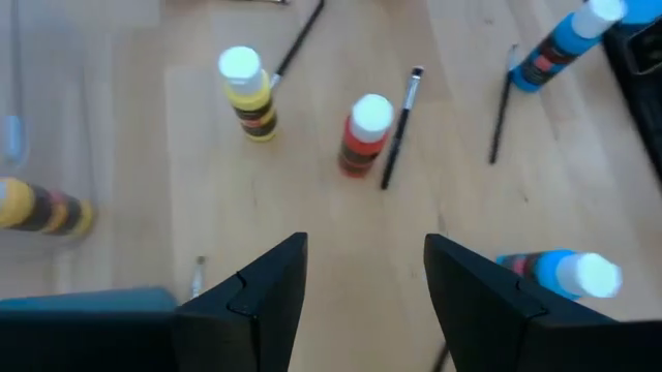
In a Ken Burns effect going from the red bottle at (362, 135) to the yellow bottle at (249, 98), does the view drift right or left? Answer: Left.
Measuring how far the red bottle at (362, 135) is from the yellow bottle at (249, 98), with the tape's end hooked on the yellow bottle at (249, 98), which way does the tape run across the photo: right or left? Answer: Right.
